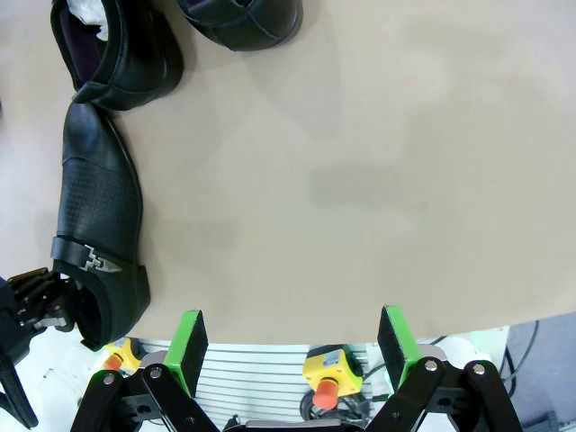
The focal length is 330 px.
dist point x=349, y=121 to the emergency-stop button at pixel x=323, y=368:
0.390 metres
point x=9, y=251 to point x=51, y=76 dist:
0.391 metres
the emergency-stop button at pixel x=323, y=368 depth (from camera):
0.480 metres
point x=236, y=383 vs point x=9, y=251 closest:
point x=9, y=251
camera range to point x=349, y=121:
0.242 metres
